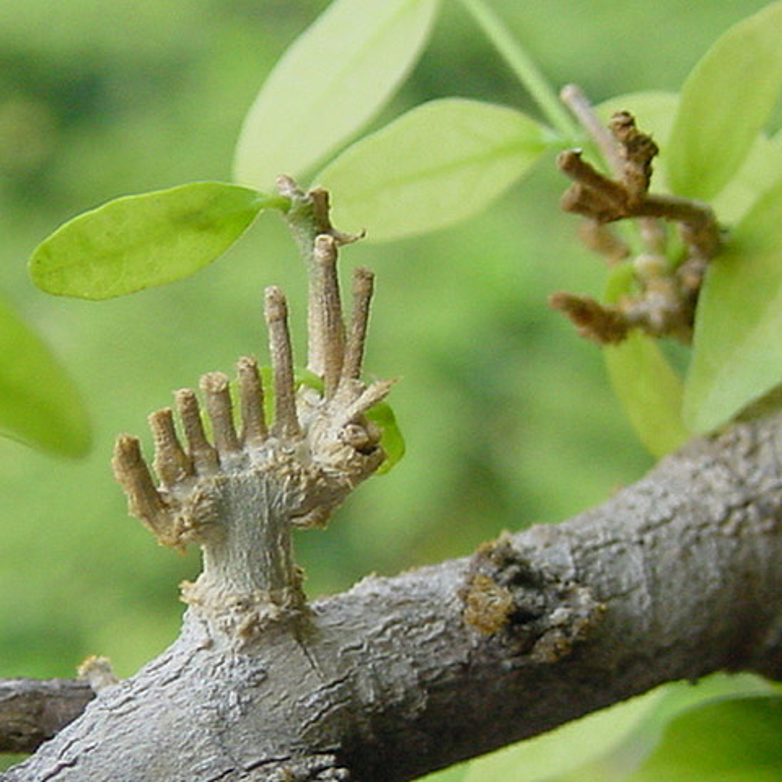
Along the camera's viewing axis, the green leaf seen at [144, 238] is 8in out.
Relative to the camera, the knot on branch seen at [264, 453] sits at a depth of 7in.
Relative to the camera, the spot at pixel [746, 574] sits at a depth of 9in.
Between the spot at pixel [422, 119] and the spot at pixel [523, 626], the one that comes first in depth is the spot at pixel [523, 626].
